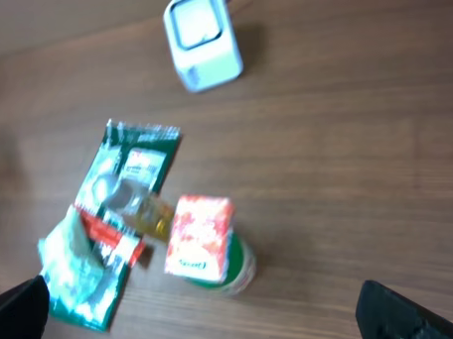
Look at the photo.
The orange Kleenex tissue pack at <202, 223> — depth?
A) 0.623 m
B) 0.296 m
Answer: B) 0.296 m
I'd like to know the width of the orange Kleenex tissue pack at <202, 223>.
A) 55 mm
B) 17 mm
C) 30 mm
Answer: A) 55 mm
